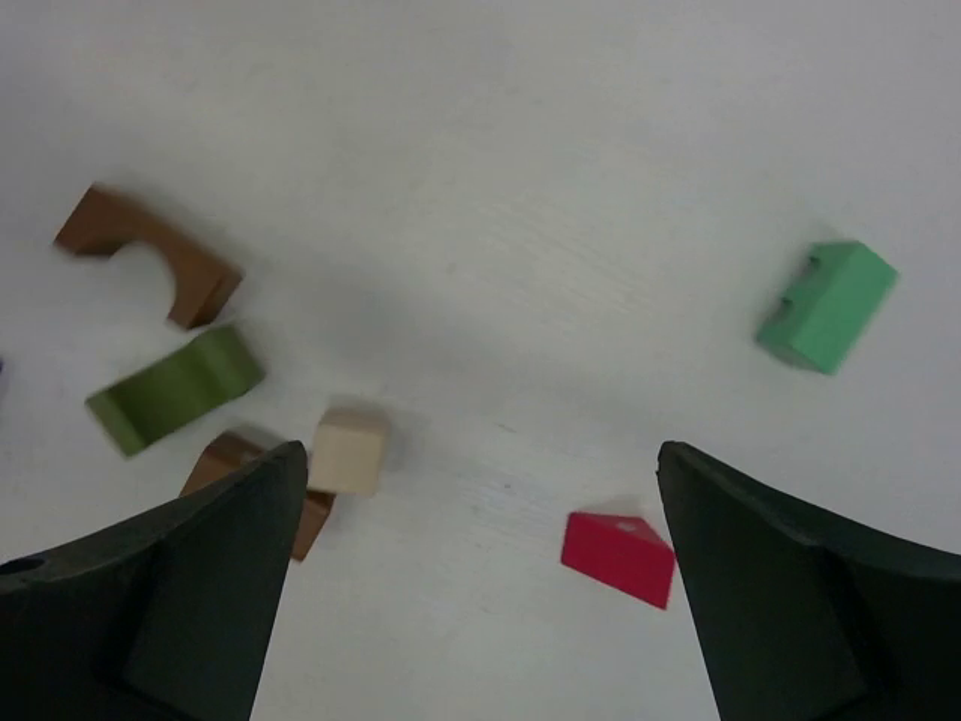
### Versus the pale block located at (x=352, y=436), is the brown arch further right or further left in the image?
left

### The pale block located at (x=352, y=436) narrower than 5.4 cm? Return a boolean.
true

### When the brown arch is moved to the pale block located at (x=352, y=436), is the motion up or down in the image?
down

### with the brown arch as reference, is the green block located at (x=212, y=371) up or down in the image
down

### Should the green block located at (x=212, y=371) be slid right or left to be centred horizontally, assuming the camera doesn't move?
right

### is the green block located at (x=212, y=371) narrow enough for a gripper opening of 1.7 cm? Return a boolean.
false

